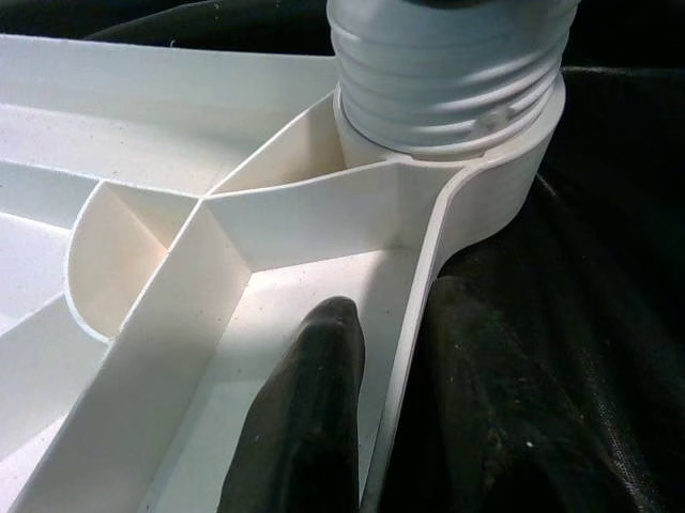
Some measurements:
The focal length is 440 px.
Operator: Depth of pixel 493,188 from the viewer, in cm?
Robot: 10.7 cm
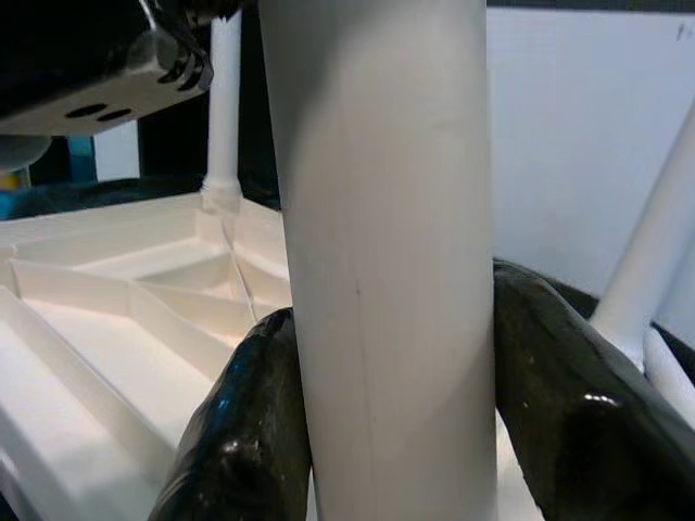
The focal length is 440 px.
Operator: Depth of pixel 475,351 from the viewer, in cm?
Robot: 7.3 cm
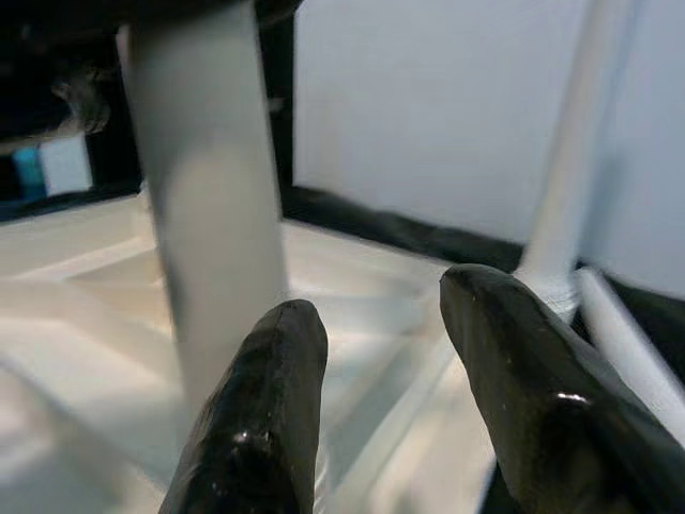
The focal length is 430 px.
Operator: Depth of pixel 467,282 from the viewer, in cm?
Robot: 8.4 cm
